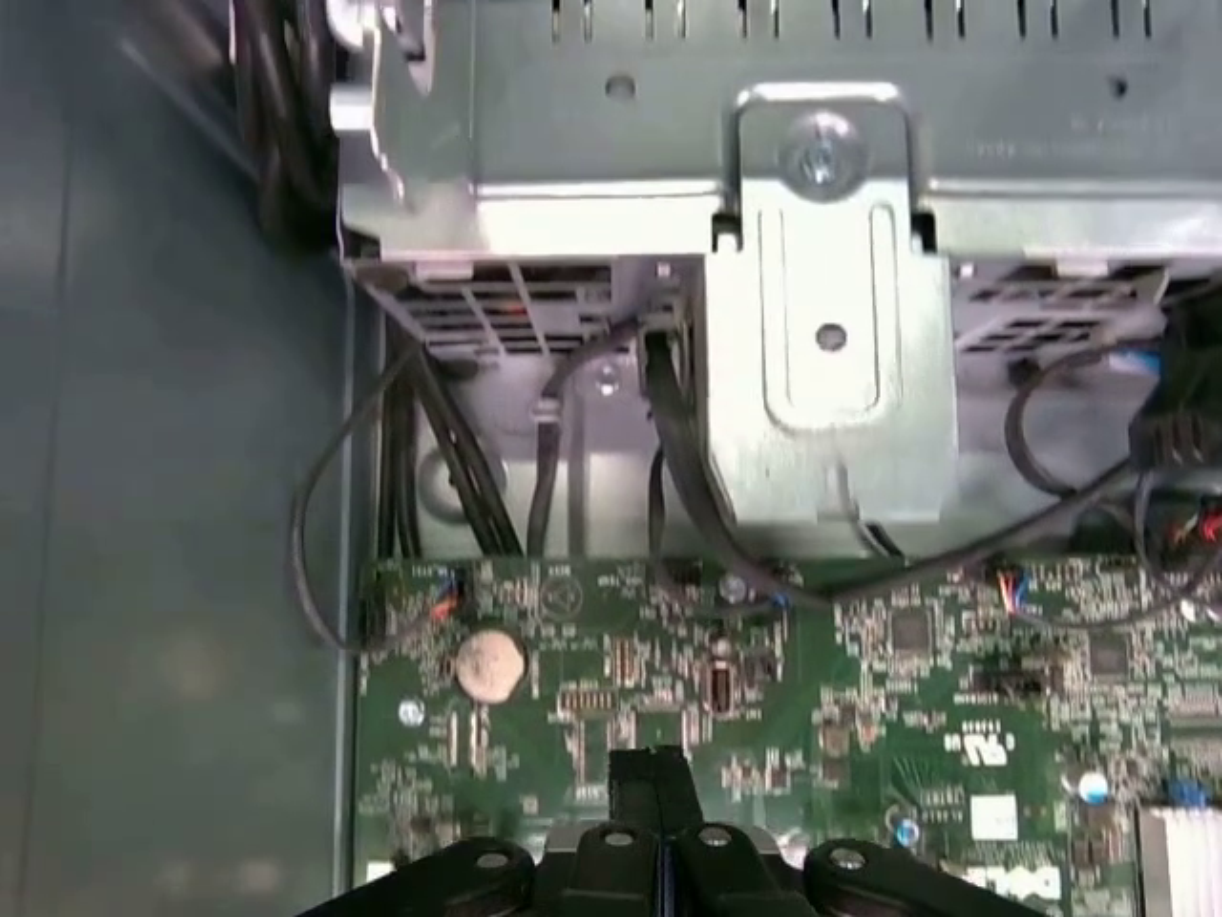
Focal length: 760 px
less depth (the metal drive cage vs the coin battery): the metal drive cage
